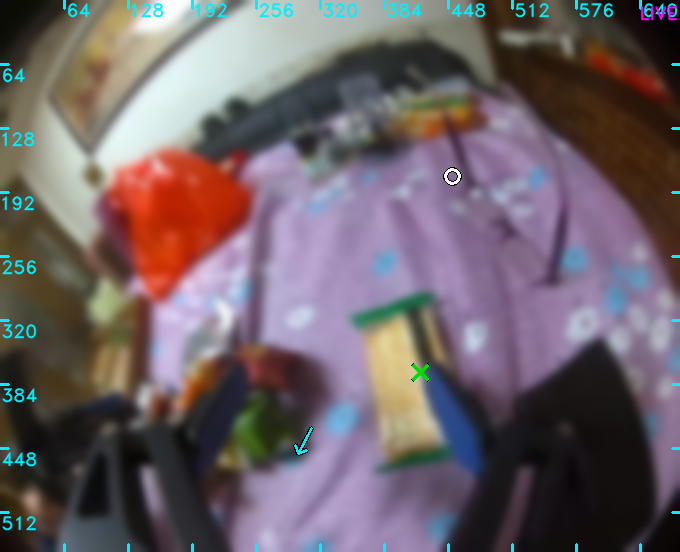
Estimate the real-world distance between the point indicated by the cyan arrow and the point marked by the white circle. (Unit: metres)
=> 0.301
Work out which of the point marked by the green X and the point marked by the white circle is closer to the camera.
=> point marked by the green X
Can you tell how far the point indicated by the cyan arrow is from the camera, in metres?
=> 0.161
